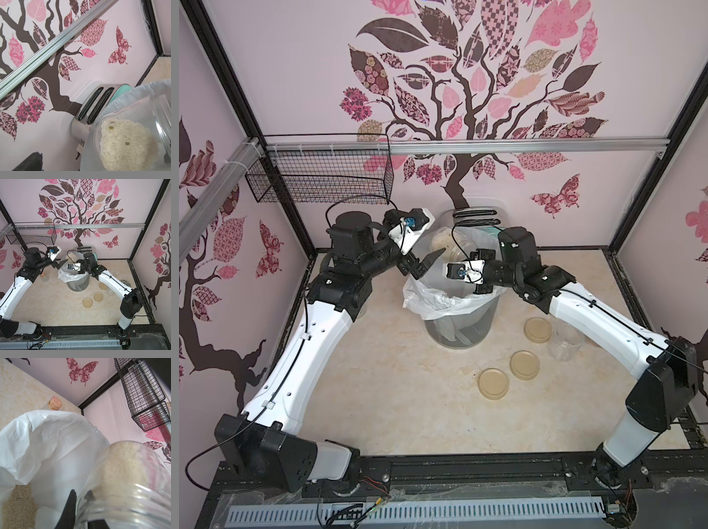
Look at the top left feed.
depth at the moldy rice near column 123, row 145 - 15.7 cm
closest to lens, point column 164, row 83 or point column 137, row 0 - point column 164, row 83
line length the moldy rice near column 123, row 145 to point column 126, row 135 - 1.1 cm
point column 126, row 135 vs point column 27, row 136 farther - point column 27, row 136
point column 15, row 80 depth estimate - 40.7 cm
